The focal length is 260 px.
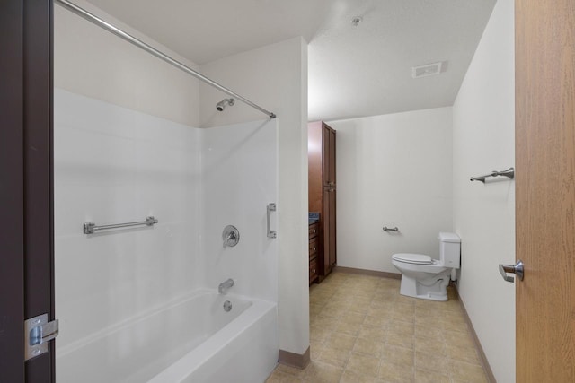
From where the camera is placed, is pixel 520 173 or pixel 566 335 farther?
pixel 520 173

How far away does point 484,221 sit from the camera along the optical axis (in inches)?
72.0

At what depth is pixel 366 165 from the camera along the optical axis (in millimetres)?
3891

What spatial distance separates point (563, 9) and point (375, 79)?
87.0 inches

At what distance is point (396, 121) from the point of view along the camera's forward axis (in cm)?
370

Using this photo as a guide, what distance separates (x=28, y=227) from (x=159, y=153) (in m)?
1.51

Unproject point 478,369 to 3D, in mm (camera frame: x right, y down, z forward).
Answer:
(1325, 1235, 1812)

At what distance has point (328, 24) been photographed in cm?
178

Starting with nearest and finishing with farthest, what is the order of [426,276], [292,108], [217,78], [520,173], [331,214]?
1. [520,173]
2. [292,108]
3. [217,78]
4. [426,276]
5. [331,214]

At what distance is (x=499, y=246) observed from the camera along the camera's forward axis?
149 centimetres

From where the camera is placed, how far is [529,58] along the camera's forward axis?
29.7 inches

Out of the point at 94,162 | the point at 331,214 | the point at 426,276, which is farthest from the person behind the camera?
the point at 331,214

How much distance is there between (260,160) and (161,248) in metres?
1.02

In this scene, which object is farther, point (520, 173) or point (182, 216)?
point (182, 216)

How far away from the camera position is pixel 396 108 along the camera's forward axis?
352 centimetres

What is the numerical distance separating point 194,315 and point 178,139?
4.65 ft

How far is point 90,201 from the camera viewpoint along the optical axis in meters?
1.55

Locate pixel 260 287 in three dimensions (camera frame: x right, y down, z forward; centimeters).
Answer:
(-20, 74, 200)

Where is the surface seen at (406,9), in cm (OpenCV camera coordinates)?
(75, -115, 164)

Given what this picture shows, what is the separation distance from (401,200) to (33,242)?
3790 mm

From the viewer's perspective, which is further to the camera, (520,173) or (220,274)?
(220,274)

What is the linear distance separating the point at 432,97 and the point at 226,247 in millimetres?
2908

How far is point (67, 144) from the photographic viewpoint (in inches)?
56.7
